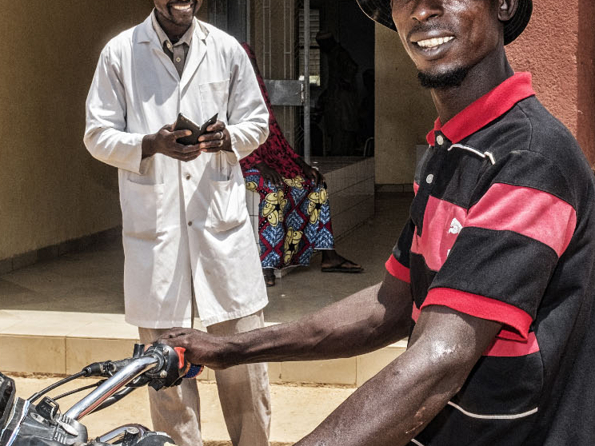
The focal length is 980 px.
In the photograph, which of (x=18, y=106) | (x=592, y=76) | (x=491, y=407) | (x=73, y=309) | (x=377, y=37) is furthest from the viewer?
(x=377, y=37)

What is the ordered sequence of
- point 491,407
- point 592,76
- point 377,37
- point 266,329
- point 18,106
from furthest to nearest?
point 377,37 → point 18,106 → point 592,76 → point 266,329 → point 491,407

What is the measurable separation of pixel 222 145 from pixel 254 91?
0.40m

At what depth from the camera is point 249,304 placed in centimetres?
414

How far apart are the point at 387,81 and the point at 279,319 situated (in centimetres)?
803

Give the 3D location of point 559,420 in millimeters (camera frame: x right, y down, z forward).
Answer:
(422, 316, 1583)

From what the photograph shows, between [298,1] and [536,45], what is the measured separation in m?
8.83

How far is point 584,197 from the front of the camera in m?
1.55

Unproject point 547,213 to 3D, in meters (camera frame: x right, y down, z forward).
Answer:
(0.38, -0.01, 1.48)

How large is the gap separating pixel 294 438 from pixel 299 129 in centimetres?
829

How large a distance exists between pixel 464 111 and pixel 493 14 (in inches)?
7.6

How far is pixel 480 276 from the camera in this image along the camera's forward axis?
145 cm

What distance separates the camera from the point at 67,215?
29.3ft

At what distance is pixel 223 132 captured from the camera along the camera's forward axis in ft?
13.0

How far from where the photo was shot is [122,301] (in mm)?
6957

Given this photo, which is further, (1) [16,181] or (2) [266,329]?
(1) [16,181]

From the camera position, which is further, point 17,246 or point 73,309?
point 17,246

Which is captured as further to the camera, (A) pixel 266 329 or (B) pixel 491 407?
(A) pixel 266 329

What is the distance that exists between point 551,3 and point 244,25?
8.29 metres

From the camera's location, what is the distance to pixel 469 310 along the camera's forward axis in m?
1.45

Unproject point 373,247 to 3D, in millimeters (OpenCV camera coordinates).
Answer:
(706, 217, 9071)

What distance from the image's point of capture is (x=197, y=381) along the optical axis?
5.18m

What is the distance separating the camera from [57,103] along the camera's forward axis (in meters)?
8.61
